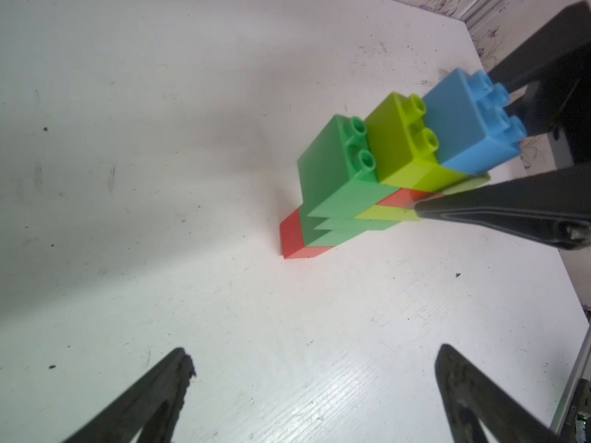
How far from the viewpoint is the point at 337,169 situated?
0.100 metres

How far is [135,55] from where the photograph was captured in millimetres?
214

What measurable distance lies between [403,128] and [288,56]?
249 mm

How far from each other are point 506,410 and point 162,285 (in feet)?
0.642

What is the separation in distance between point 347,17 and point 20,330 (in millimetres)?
449

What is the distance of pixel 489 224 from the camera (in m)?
0.109

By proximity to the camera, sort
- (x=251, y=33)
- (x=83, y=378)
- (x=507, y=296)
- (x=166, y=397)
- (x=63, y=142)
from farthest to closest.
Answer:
1. (x=507, y=296)
2. (x=251, y=33)
3. (x=63, y=142)
4. (x=83, y=378)
5. (x=166, y=397)

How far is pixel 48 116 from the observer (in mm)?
181

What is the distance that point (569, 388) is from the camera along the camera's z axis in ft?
1.344

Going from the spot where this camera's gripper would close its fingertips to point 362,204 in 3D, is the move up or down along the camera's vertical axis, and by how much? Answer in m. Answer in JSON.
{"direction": "up", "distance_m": 0.057}

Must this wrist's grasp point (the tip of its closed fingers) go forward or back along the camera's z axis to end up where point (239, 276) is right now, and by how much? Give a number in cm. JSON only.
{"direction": "forward", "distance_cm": 11.5}

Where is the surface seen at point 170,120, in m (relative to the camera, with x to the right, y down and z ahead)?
(-0.102, -0.078, 0.214)

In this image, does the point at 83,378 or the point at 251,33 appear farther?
the point at 251,33

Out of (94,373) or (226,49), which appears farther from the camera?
(226,49)

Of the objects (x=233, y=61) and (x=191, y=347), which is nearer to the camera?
(x=191, y=347)

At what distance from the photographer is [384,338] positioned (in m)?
0.260

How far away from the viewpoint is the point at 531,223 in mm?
100

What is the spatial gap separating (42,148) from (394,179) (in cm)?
22.1

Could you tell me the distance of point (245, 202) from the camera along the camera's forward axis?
227 millimetres

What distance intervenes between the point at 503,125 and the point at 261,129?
0.205 meters

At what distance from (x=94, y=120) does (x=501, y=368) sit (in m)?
0.534

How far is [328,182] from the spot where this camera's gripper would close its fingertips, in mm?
66

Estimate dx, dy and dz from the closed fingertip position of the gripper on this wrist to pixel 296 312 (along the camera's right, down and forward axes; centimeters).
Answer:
(-0.6, 2.7, 12.9)

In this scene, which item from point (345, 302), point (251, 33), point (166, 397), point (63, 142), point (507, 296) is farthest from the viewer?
point (507, 296)

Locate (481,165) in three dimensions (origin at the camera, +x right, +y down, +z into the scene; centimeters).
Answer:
(8.0, -2.3, 10.1)

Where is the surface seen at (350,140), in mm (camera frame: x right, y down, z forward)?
(22, -31, 98)

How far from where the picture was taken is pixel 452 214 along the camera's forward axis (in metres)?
0.114
